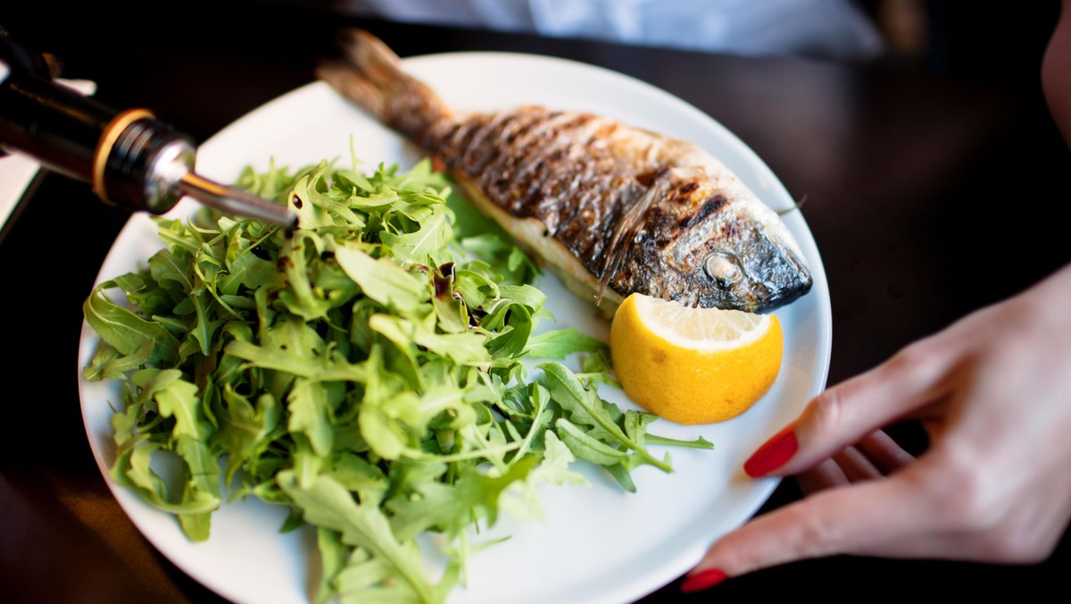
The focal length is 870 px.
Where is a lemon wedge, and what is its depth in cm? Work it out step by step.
Location: (693, 358)
Endpoints: (610, 346), (778, 369)
Size in the image = √((778 - 610)² + (369 - 346)²) = 170 px
Physical size ≈ 6.2 cm
Distance from the camera = focal length × physical size / size in the image = 870 × 6.2 / 170 = 31.7 cm
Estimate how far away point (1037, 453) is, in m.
0.238
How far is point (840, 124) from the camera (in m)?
0.450
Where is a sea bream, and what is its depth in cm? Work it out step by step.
Location: (591, 193)
Endpoints: (317, 69), (805, 292)
Size in the image = √((805 - 317)² + (292 - 69)²) = 537 px
Physical size ≈ 23.0 cm
Distance from the camera = focal length × physical size / size in the image = 870 × 23.0 / 537 = 37.3 cm
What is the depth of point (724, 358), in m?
0.307
